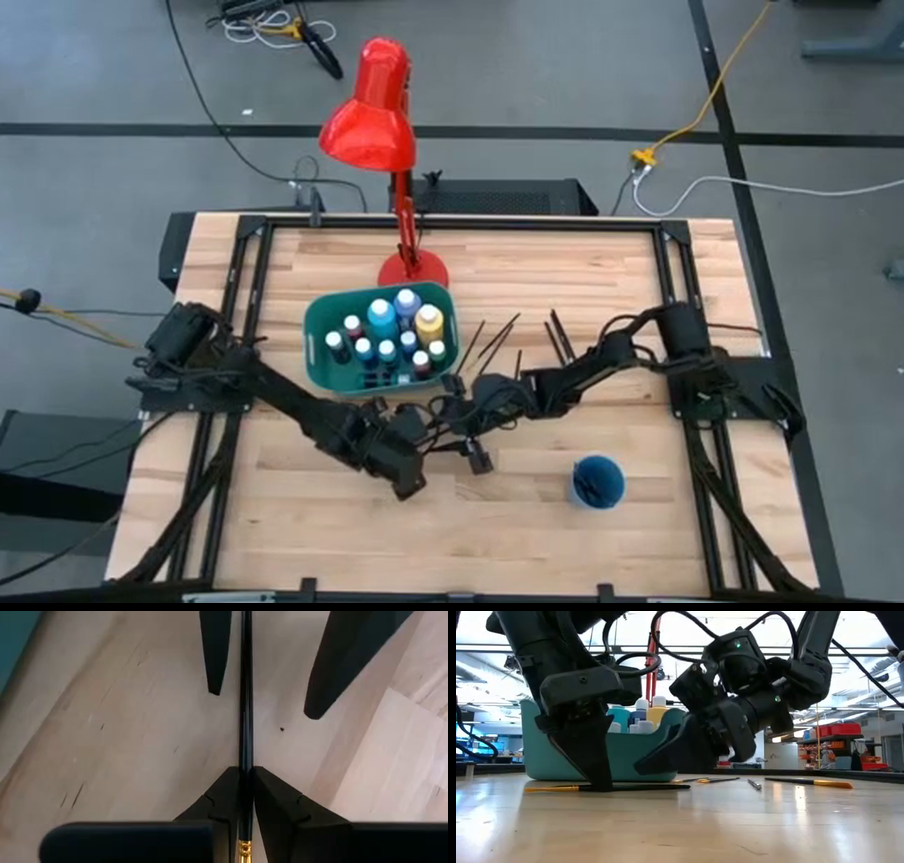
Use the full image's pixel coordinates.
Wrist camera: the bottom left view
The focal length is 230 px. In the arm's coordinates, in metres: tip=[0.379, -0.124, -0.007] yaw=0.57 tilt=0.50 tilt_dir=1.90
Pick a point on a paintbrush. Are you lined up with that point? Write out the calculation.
Paintbrush: pixel (245, 695)
Spot straight below the gripper: (247, 778)
Error right in the picture ≈ -0.002 m
Error up in the picture ≈ 0.039 m
Picture right, in the arm's axes = (cos(yaw), sin(yaw)) = (cos(0.57), sin(0.57)) = (0.842, 0.540)
Picture up, in the arm's axes = (-sin(yaw), cos(yaw)) = (-0.540, 0.842)
Move = error right × picture right + error up × picture up = -0.002 × (0.842, 0.540) + 0.039 × (-0.540, 0.842) = (-0.023, 0.032) m
New position = tip + move = (0.379, -0.124) + (-0.023, 0.032) = (0.356, -0.092) m
Distance to move = √((-0.023)² + 0.032²) = 0.039 m
Lined up (within 0.02 m)? 0.039 ≥ 0.02, so no
